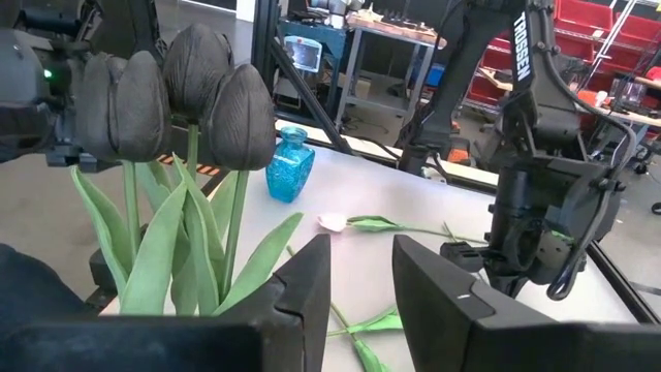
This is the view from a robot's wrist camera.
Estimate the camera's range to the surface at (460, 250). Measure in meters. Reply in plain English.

The camera sees the surface at (460, 250) at a depth of 0.425 meters.

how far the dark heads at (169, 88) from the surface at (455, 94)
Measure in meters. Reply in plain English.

Going straight from the dark heads at (169, 88) to the surface at (455, 94) covers 0.560 meters.

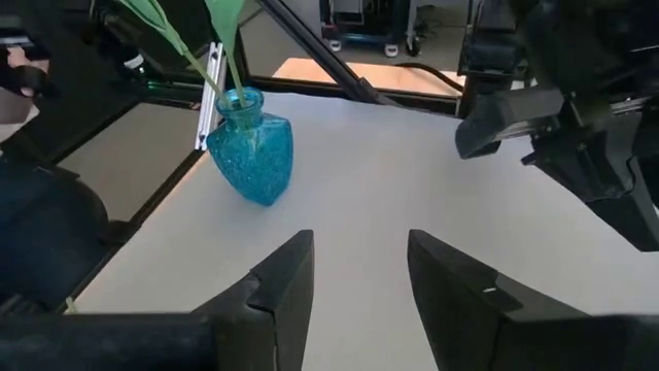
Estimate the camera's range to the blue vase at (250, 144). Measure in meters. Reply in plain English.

The camera sees the blue vase at (250, 144) at a depth of 0.326 meters.

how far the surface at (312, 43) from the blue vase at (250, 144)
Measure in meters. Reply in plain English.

Going straight from the surface at (312, 43) to the blue vase at (250, 144) covers 0.191 meters.

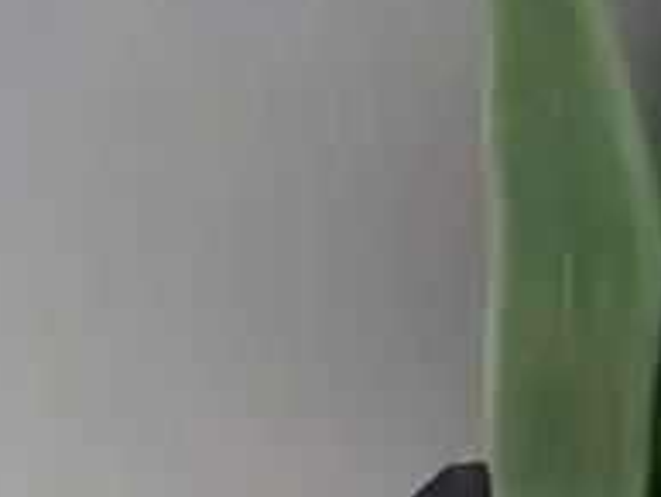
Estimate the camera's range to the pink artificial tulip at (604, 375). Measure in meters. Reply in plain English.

The camera sees the pink artificial tulip at (604, 375) at a depth of 0.108 meters.

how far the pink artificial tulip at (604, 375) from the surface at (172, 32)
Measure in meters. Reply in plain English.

Going straight from the pink artificial tulip at (604, 375) to the surface at (172, 32) covers 0.059 meters.

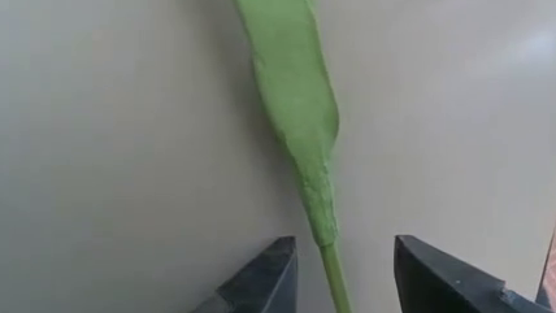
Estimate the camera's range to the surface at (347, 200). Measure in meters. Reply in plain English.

The camera sees the surface at (347, 200) at a depth of 0.120 meters.

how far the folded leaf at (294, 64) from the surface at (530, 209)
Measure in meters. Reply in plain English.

Going straight from the folded leaf at (294, 64) to the surface at (530, 209) covers 0.165 meters.

